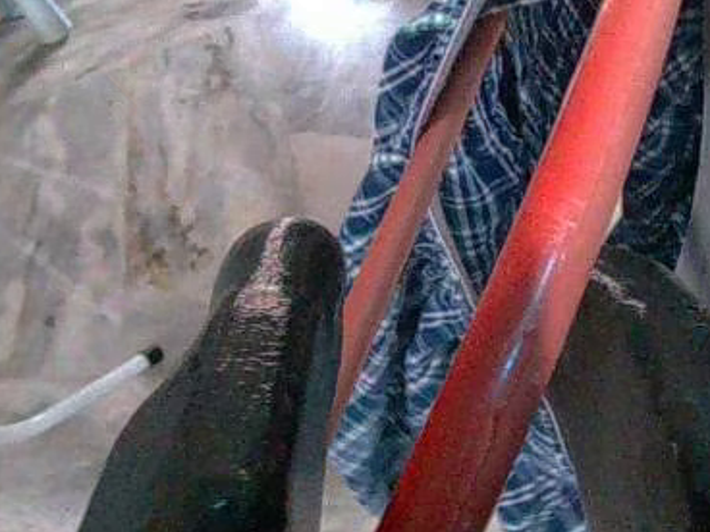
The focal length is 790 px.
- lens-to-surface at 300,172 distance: 1309 millimeters
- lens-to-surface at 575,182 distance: 83 millimeters
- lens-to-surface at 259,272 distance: 81 millimeters
